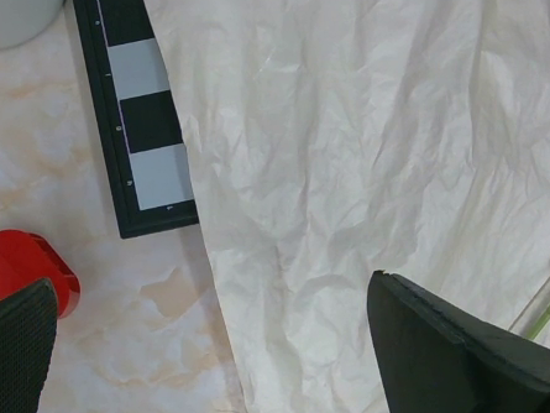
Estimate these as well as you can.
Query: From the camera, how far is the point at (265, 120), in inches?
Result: Approximately 13.2 inches
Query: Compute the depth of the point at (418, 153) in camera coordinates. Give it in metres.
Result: Approximately 0.336 metres
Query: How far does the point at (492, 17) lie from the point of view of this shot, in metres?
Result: Approximately 0.351 metres
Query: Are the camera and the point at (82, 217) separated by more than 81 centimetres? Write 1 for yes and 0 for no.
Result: 0
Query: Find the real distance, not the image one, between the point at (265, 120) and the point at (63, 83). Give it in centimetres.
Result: Approximately 13.9 centimetres
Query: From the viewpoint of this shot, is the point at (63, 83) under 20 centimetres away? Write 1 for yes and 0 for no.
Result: 0
